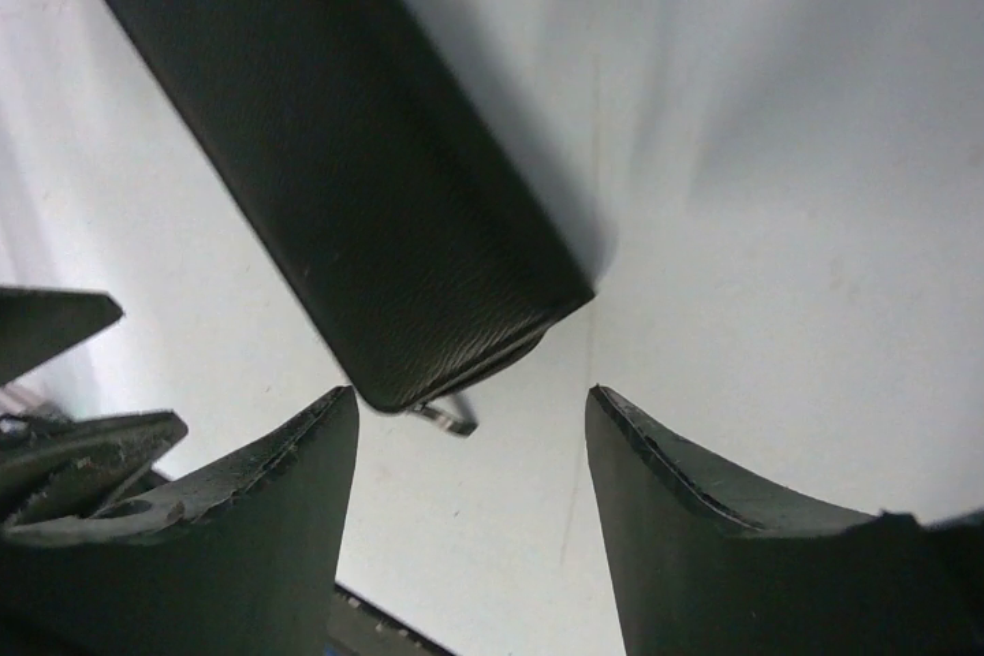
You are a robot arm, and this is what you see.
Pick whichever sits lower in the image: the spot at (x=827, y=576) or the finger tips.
The spot at (x=827, y=576) is lower in the image.
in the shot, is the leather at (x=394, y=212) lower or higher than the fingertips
The leather at (x=394, y=212) is higher in the shot.
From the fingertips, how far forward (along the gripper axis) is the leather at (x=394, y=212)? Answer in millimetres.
The leather at (x=394, y=212): 74 millimetres.
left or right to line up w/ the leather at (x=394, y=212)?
Left, as far as I can tell.
